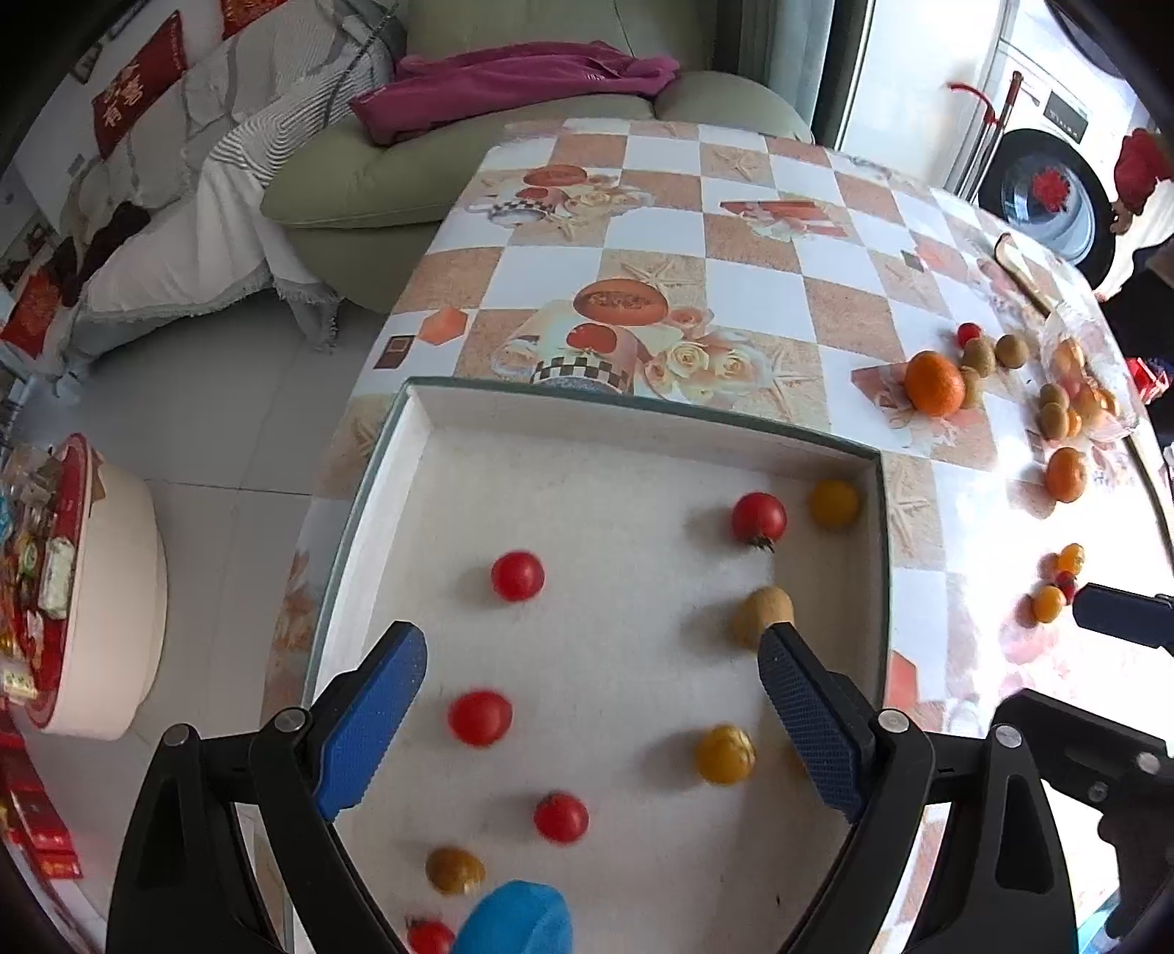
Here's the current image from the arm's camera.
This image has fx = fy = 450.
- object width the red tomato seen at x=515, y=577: 0.020 m
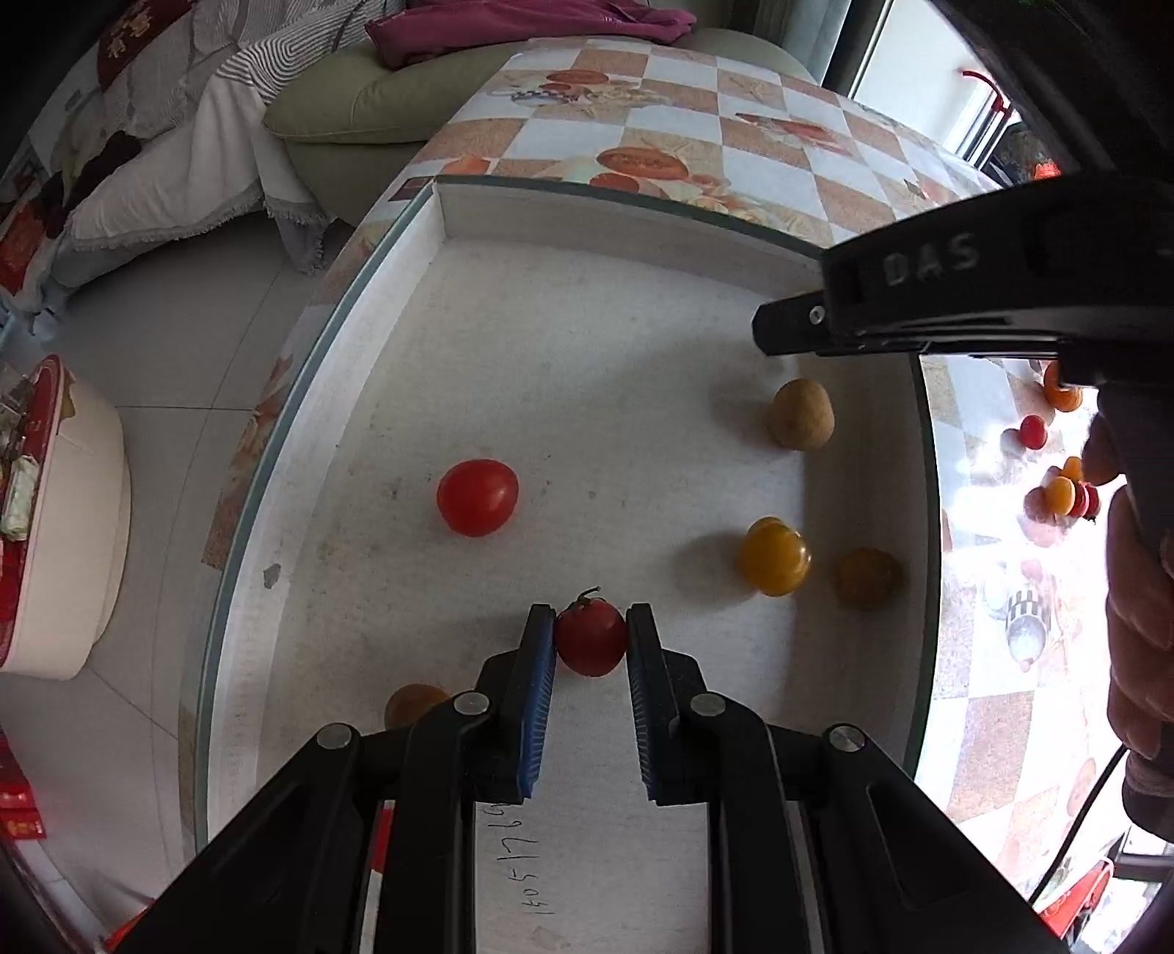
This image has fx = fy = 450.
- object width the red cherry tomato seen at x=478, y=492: 0.023 m
